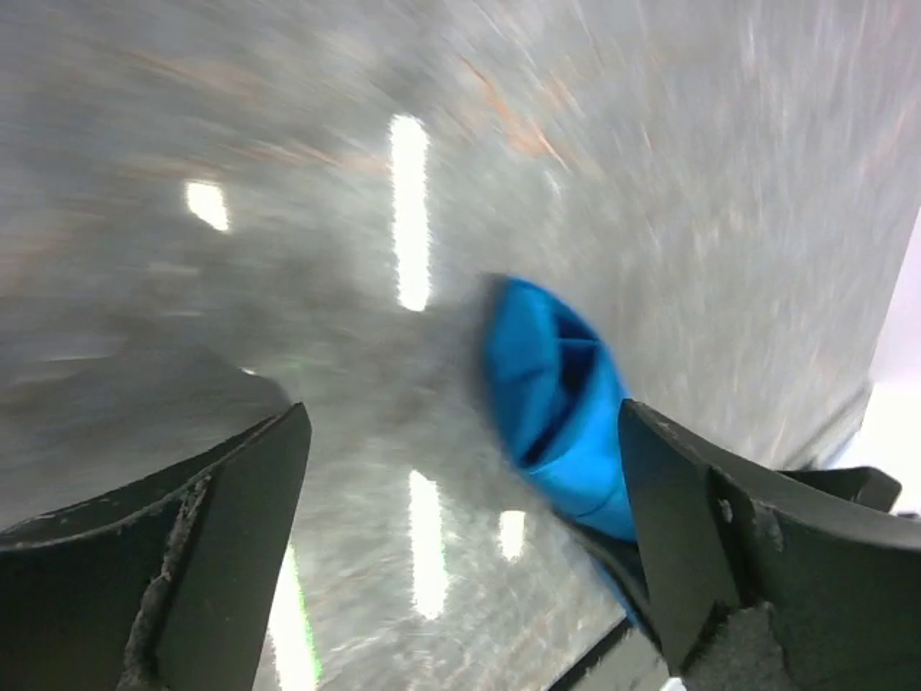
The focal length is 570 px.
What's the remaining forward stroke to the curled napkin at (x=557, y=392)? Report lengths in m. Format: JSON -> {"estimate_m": 0.03}
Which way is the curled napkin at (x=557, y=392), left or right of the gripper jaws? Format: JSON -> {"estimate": "right"}
